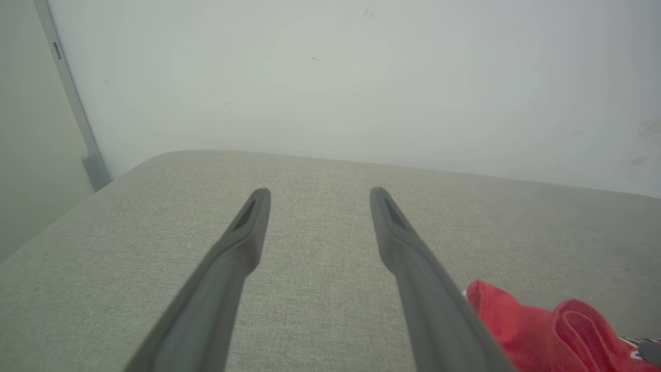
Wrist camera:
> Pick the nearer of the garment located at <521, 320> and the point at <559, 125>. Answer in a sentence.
Between the garment located at <521, 320> and the point at <559, 125>, the one closer to the camera is the garment located at <521, 320>.
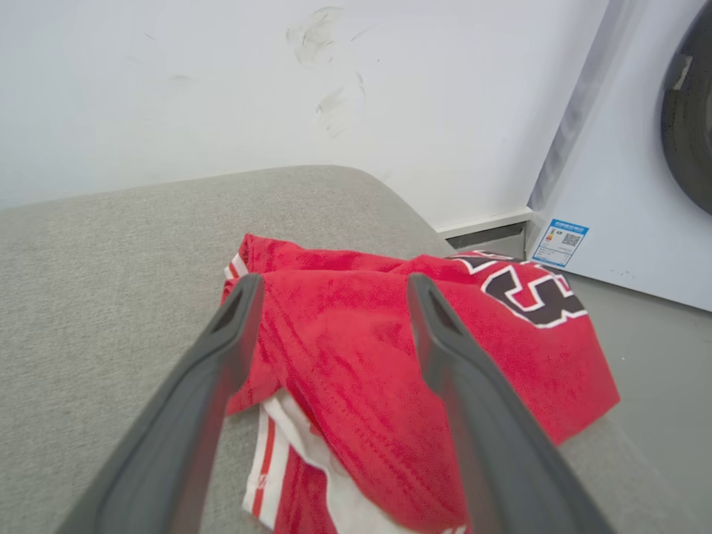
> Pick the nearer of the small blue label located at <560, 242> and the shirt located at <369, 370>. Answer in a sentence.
Between the small blue label located at <560, 242> and the shirt located at <369, 370>, the one closer to the camera is the shirt.
